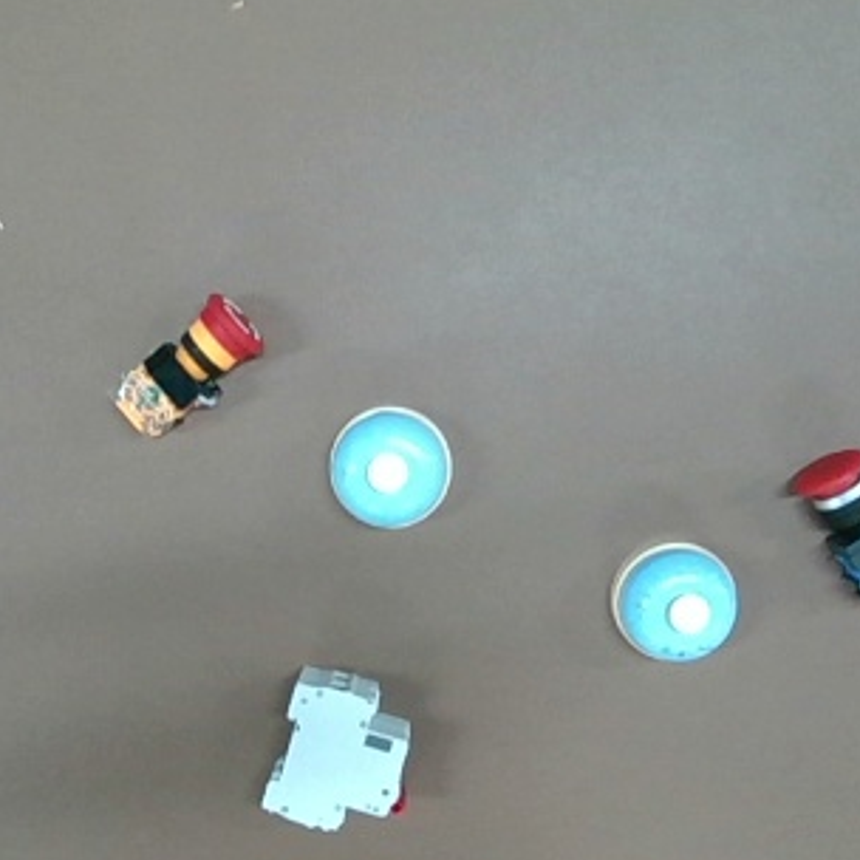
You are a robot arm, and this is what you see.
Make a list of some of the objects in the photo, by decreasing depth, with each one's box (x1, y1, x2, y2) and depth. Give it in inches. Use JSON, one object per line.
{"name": "white circuit breaker", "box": [263, 668, 410, 832], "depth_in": 22.7}
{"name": "blue round cap", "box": [611, 543, 738, 662], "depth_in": 21.7}
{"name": "blue round cap", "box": [331, 407, 453, 529], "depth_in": 21.6}

